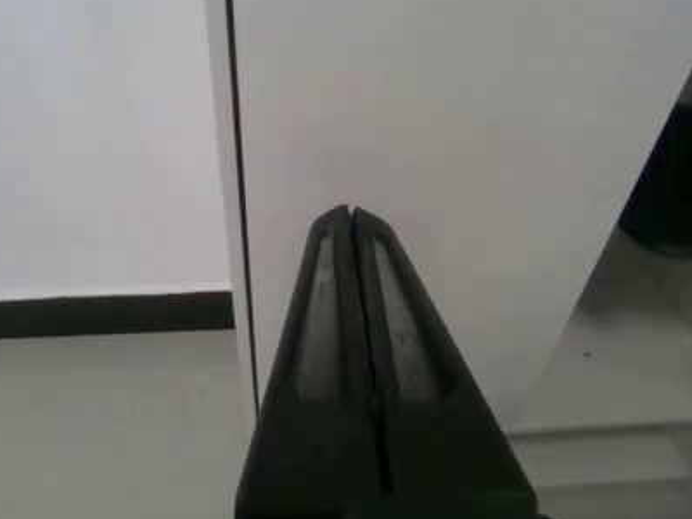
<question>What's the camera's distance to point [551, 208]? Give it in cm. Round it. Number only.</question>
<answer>32</answer>
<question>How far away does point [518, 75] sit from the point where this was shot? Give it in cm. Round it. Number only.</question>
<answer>26</answer>
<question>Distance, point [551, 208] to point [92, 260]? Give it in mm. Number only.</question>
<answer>512</answer>
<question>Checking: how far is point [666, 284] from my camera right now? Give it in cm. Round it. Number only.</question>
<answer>65</answer>
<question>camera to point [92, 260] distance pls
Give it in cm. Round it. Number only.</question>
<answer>63</answer>
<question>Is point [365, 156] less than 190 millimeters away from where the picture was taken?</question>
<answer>No.</answer>
